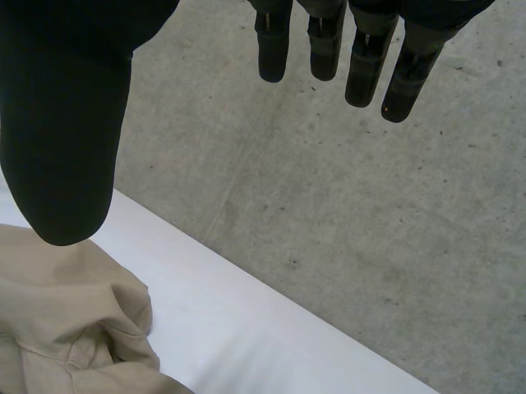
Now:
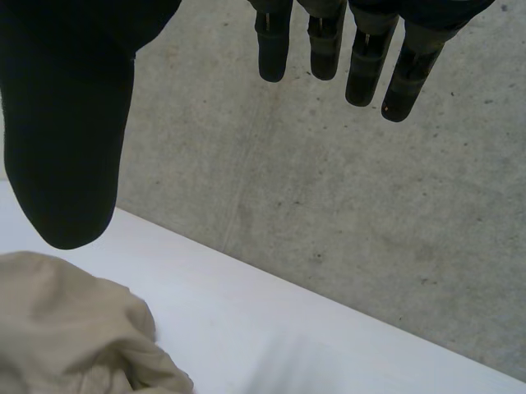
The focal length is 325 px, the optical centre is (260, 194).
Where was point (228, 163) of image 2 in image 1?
[222, 160]
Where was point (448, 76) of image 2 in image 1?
[440, 116]
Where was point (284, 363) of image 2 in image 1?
[246, 356]
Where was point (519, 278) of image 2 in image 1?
[472, 311]
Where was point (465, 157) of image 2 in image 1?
[443, 192]
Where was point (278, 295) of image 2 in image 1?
[249, 293]
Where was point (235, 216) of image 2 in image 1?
[221, 211]
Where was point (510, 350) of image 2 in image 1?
[453, 375]
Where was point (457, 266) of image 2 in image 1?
[419, 291]
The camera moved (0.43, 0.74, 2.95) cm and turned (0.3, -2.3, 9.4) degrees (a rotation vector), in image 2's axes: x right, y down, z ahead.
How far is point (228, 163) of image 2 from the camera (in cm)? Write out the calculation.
In image 1: (222, 160)
Lens distortion: small
Corrected for the turn = (222, 160) rotated by (-0.3, 2.3, -9.4) degrees = (230, 167)
Parallax in y = 167 − 163 = 4 px, too small to triangulate
Depth ≈ 72.6 cm
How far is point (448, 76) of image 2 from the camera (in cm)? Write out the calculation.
In image 1: (440, 116)
Lens distortion: small
Corrected for the turn = (440, 116) rotated by (-0.3, 2.3, -9.4) degrees = (442, 86)
Parallax in y = 86 − 76 = 10 px
Pixels from centre = 86 − 194 = -108 px
Depth = (focal length × move down − pixels from centre × move ahead) ÷ parallax = (325 × 0.74 − (-108) × 2.95) ÷ 10 = (240.5 − (-318.6)) ÷ 10 = 559.1 ÷ 10 = 55.9 cm
